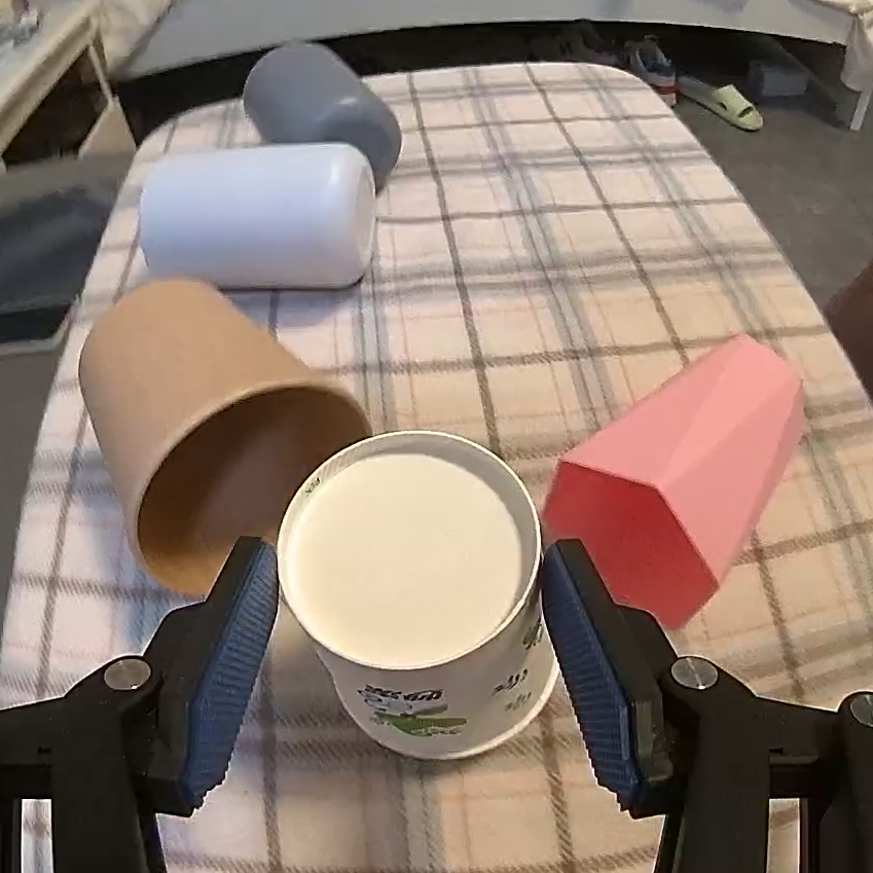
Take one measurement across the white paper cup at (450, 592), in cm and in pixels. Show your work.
True size ≈ 4.6 cm
Opposite edges: (291, 615), (538, 580)
Size in the image = √((538 − 291)² + (615 − 580)²) = 249 px
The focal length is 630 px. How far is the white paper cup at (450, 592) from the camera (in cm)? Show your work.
Distance = focal length × true size / size in the image = 630 × 4.6 / 249 = 11.6 cm
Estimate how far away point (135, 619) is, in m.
0.213
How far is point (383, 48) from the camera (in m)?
1.291
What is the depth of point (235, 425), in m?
0.258
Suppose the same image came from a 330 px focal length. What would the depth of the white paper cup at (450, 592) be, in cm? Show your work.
Distance = focal length × true size / size in the image = 330 × 4.6 / 249 = 6.1 cm
